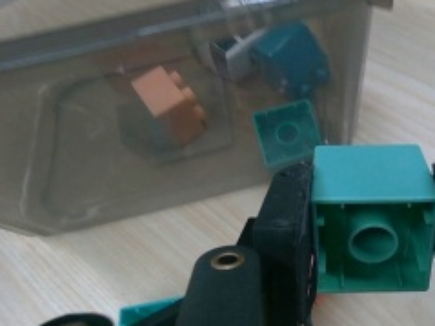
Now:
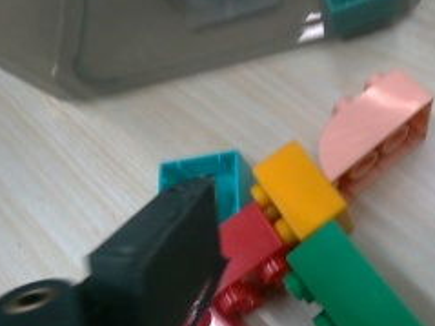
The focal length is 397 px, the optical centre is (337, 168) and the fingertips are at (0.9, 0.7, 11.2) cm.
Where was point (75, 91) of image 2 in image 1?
[42, 224]
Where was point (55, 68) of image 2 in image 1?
[24, 204]
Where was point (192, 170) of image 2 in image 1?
[148, 312]
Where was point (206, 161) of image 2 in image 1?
[161, 303]
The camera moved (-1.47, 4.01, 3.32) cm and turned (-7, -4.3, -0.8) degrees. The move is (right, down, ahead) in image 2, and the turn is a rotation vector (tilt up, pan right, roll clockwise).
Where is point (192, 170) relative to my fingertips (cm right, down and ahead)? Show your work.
Match in image 1: (148, 312)
Lens distortion: small
With the camera's turn undone = (148, 312) rotated by (7, 4.3, 0.8) degrees = (188, 253)
Parallax in y = 253 − 170 = 83 px
Pixels from centre = 253 − 168 = 85 px
Depth = (focal length × move down − pixels from centre × move ahead) ÷ parallax = (397 × 4.01 − 85 × 3.32) ÷ 83 = (1591.97 − 282.2) ÷ 83 = 1309.77 ÷ 83 = 15.8 cm
Right of the camera = (x − centre x) × depth ÷ focal length = (192 − 337) × 15.8 ÷ 397 = -5.8 cm
Down from the camera = (y − centre y) × depth ÷ focal length = (170 − 168) × 15.8 ÷ 397 = 0.1 cm
Offset = (right, down, depth) − fingertips = (-5.8, 0.1, 15.8) − (0.9, 0.7, 11.2) = (-6.7, -0.6, 4.6) cm
Between the fingers? no
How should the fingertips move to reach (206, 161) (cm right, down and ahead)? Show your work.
Match in image 1: (161, 303)
Lens distortion: small
With the camera's turn undone = (161, 303) rotated by (7, 4.3, 0.8) degrees = (199, 246)
Parallax in y = 246 − 161 = 85 px
Pixels from centre = 246 − 168 = 78 px
Depth = (focal length × move down − pixels from centre × move ahead) ÷ parallax = (397 × 4.01 − 78 × 3.32) ÷ 85 = (1591.97 − 258.96) ÷ 85 = 1333.01 ÷ 85 = 15.7 cm
Right of the camera = (x − centre x) × depth ÷ focal length = (206 − 337) × 15.7 ÷ 397 = -5.2 cm
Down from the camera = (y − centre y) × depth ÷ focal length = (161 − 168) × 15.7 ÷ 397 = -0.3 cm
Offset = (right, down, depth) − fingertips = (-5.2, -0.3, 15.7) − (0.9, 0.7, 11.2) = (-6.1, -1.0, 4.5) cm
Between the fingers? no
